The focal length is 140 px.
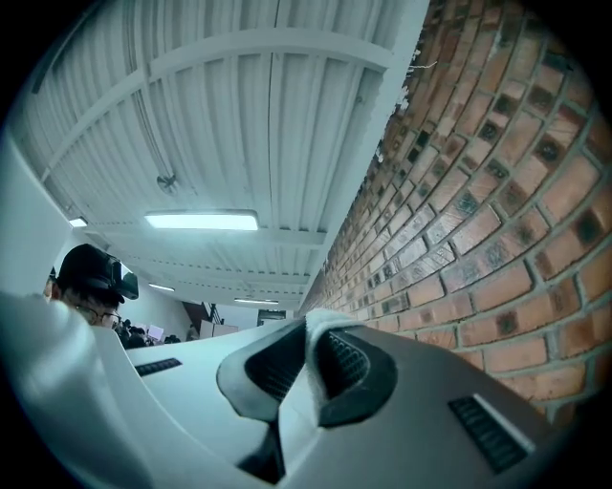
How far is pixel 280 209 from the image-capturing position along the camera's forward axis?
1471 mm

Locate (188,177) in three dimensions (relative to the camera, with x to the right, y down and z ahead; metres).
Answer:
(-1.136, -0.655, 1.062)

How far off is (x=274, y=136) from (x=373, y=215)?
882mm

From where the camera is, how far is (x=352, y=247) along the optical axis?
0.810 meters

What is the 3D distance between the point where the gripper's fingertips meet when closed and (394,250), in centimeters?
45.5

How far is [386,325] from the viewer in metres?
0.435

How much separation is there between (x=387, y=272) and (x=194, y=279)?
439.5 cm

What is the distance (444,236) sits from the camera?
0.859 ft

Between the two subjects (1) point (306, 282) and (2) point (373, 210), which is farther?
(1) point (306, 282)

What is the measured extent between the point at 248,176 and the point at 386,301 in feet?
4.342

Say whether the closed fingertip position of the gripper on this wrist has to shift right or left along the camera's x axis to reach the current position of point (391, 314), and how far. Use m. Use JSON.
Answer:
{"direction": "right", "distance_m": 0.284}

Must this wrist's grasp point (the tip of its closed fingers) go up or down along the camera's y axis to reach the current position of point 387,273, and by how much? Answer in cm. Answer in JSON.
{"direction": "down", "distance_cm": 4.5}

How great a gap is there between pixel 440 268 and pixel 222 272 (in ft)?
10.997

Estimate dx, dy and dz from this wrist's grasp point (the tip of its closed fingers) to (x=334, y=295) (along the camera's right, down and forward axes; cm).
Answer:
(19.7, 32.1, 94.8)

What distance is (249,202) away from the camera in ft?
4.522

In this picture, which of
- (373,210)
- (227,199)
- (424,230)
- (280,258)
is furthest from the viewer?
(280,258)

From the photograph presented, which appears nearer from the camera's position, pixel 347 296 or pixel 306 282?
pixel 347 296

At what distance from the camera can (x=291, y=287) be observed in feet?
11.814

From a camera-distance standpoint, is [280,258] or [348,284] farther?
[280,258]

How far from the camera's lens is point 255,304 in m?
3.741

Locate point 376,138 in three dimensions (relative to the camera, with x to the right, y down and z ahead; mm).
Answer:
(315, -504, 553)

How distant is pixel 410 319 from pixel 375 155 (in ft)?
2.225

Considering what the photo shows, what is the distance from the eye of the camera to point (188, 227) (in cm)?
105.6

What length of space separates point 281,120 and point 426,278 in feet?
3.781

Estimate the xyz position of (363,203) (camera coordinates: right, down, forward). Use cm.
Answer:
(27.6, -21.4, 69.1)

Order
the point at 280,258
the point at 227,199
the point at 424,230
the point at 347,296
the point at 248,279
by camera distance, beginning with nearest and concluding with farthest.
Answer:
the point at 424,230 < the point at 347,296 < the point at 227,199 < the point at 280,258 < the point at 248,279

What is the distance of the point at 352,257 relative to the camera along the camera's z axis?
0.801 metres
